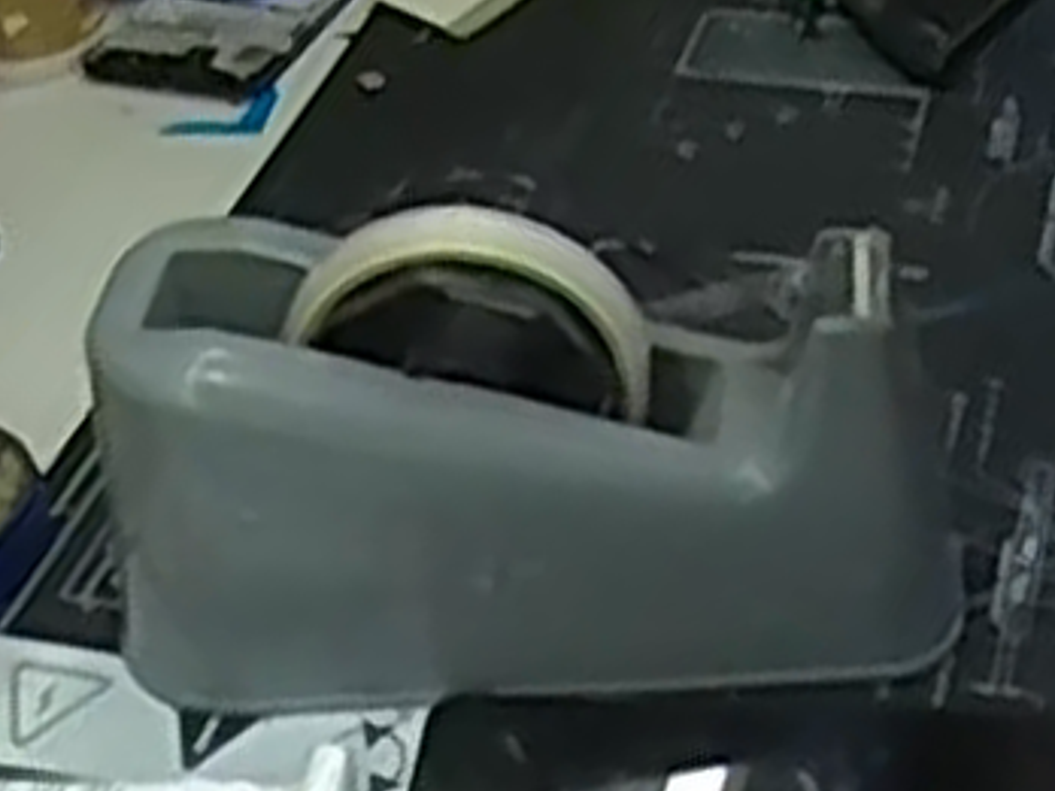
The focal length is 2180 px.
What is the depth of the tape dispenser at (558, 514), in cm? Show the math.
Opposite edges: (102, 475), (936, 437)
Real size ≈ 19.9 cm
Apparent size = √((936 − 102)² + (475 − 437)²) = 835 px
Depth = focal length × real size / apparent size = 2180 × 19.9 / 835 = 52.0 cm
